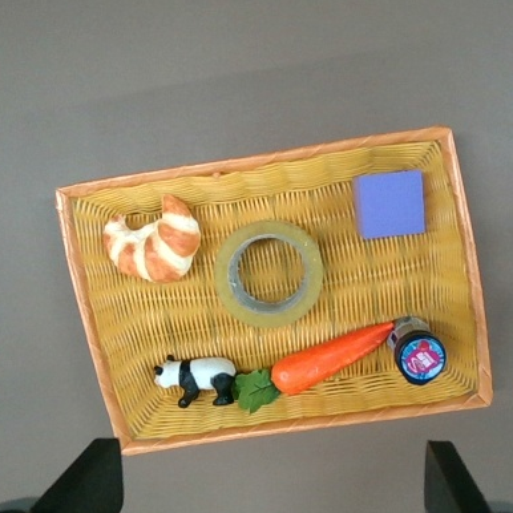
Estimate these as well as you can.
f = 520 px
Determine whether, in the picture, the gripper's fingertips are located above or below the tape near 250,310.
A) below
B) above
A
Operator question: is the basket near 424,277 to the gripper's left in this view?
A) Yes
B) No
B
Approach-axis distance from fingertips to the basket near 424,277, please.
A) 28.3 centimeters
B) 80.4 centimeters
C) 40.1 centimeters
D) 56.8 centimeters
C
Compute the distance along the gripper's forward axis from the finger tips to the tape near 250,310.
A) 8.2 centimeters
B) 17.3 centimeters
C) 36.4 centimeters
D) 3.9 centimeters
C
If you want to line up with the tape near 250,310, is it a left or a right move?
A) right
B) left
B
